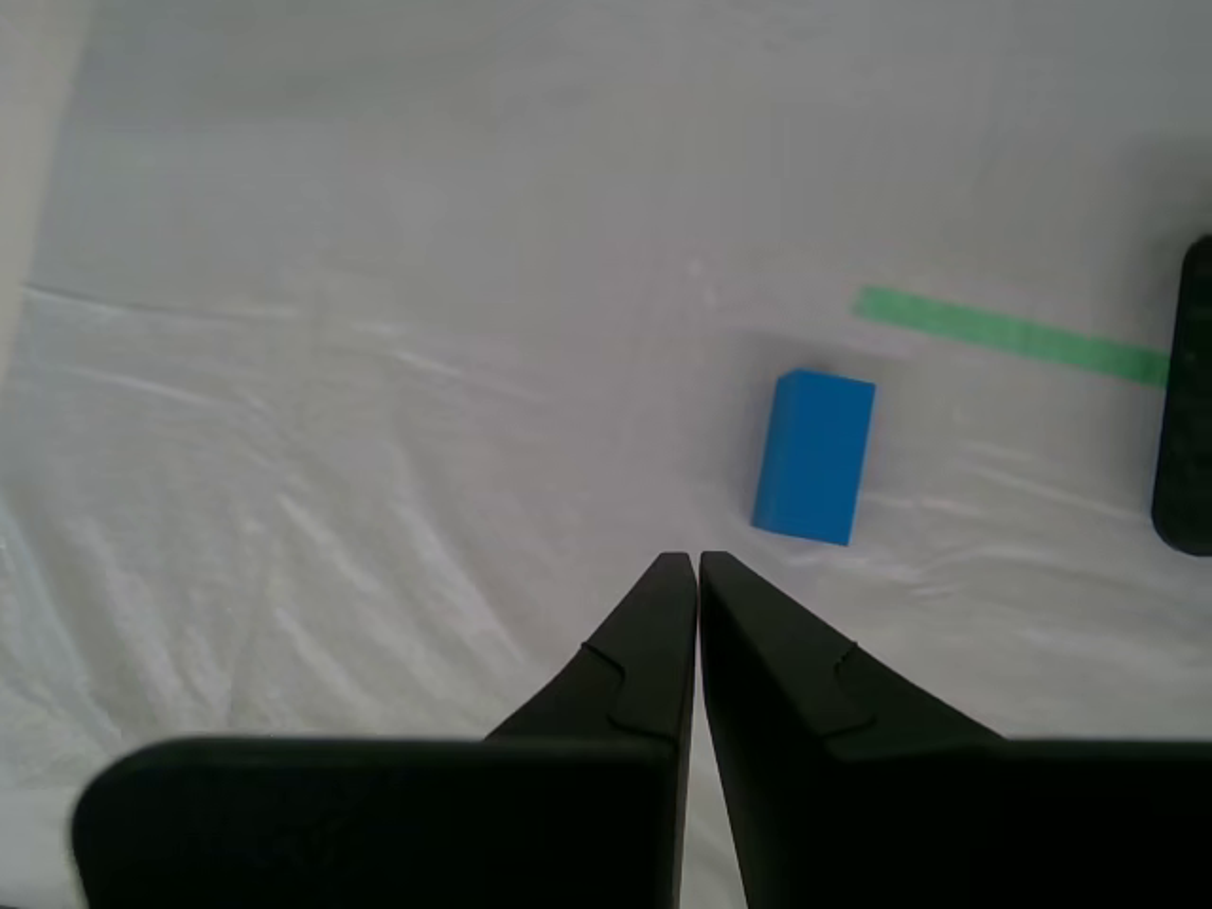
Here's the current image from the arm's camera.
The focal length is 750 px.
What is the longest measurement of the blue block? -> I'd guess 79 millimeters.
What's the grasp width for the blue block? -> Close to 48 millimeters.
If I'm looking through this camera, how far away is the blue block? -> The blue block sits about 356 millimeters away.
